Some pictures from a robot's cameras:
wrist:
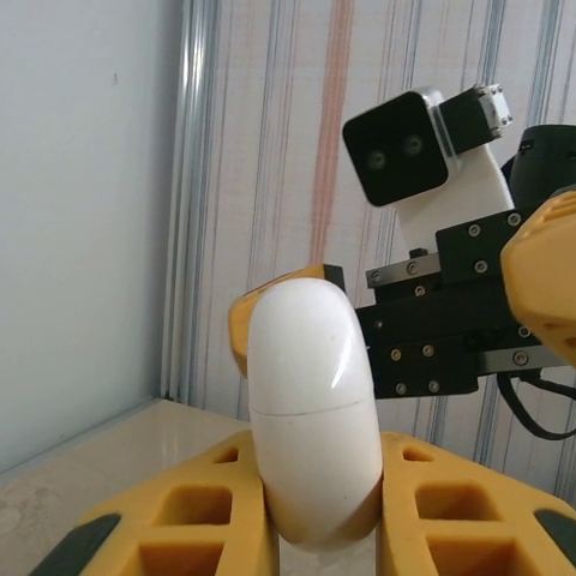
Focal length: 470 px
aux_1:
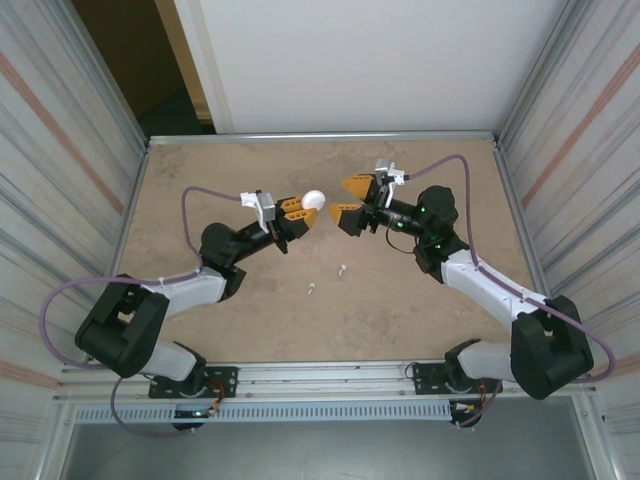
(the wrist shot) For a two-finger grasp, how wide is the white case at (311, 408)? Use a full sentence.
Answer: The physical width of the white case at (311, 408) comes out to 1.9 cm.
